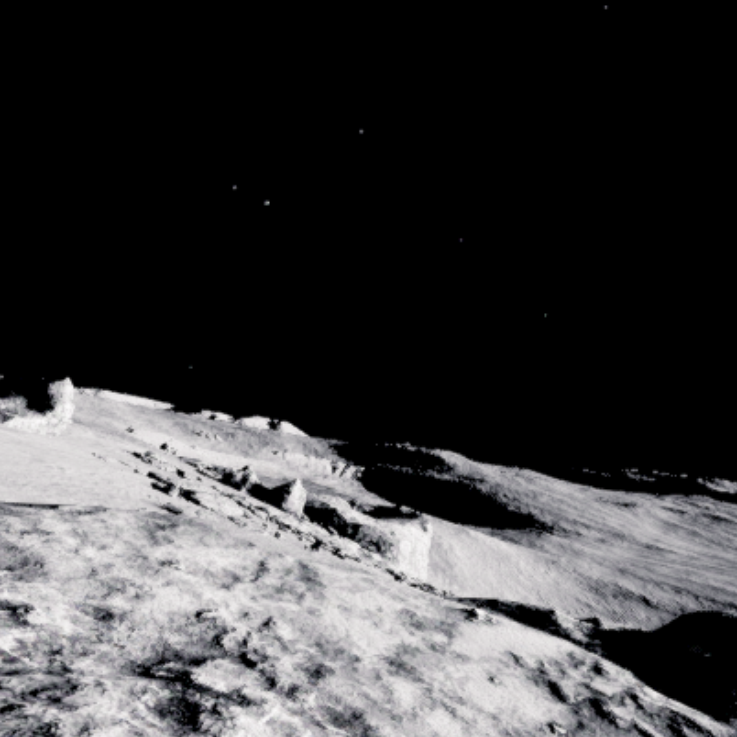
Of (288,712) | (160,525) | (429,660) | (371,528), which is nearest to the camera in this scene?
(288,712)

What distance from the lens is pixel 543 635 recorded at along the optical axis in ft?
35.1

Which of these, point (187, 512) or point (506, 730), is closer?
point (506, 730)

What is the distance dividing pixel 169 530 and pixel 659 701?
8759 mm

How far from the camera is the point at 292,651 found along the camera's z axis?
22.6 ft

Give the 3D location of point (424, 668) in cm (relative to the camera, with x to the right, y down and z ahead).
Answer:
(77, 414, 750)

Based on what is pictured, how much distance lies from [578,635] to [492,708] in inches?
208

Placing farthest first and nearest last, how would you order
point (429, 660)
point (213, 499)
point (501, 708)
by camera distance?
point (213, 499), point (429, 660), point (501, 708)

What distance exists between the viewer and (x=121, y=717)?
423cm

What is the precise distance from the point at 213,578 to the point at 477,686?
4.25 meters

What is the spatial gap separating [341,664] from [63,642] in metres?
3.10

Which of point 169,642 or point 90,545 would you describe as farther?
point 90,545

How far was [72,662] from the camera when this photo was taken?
534cm

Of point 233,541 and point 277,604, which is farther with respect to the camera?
point 233,541

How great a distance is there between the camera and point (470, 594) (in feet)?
240

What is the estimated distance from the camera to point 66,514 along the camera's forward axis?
10.1 metres

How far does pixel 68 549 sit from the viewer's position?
8243mm

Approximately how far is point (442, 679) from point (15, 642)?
4.90 metres

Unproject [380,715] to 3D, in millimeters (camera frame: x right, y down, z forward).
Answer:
(135, 3783, 5901)

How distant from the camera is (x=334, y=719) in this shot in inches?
218

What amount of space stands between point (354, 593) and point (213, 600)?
2.87 metres

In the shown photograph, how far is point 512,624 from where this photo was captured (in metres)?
11.0

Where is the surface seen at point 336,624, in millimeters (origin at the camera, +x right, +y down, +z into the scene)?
(-449, 3787, 8185)
